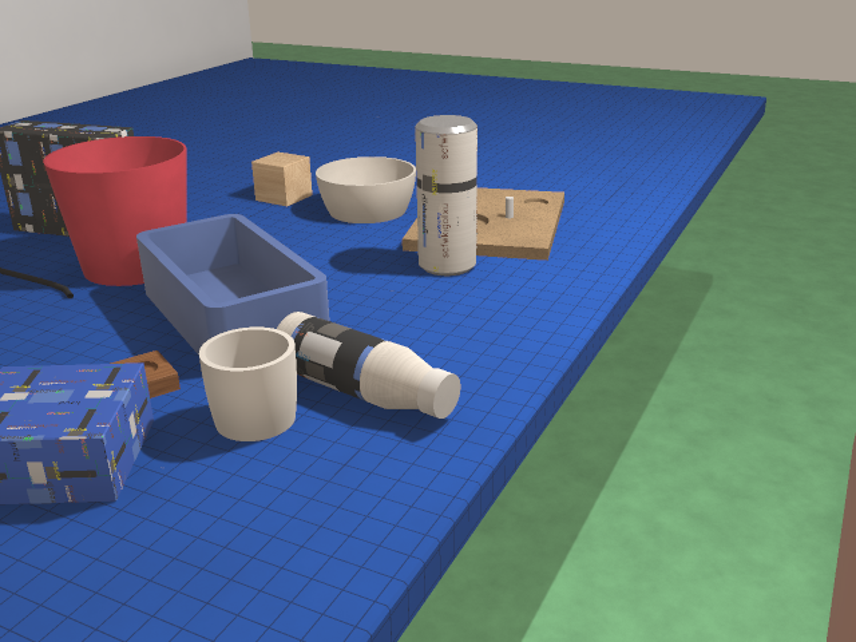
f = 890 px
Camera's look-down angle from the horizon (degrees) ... 26°
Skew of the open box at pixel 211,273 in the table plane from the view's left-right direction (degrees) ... 58°
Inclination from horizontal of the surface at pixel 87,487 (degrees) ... 90°
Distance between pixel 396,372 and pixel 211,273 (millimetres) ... 291 mm
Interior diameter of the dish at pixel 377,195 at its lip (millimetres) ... 101 mm
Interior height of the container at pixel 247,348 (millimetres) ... 48 mm
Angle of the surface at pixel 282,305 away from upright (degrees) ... 0°
